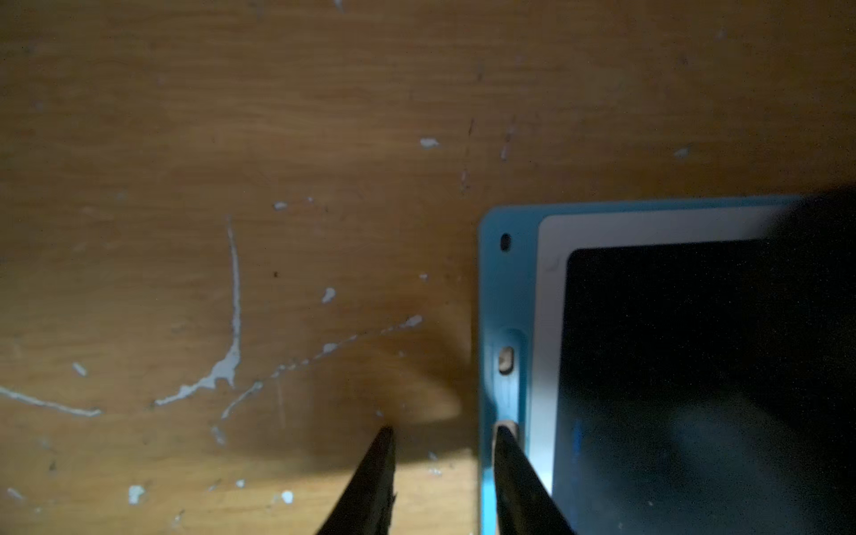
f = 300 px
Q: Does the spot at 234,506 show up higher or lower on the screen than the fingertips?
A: Lower.
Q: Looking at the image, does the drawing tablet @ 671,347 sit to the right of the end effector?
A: yes
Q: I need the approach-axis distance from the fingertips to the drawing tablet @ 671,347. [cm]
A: Approx. 1.1 centimetres.
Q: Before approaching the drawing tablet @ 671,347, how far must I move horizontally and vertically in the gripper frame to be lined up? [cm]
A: Right 7.3 centimetres, up 2.5 centimetres.
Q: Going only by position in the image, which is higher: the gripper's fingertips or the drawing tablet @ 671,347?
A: The drawing tablet @ 671,347.
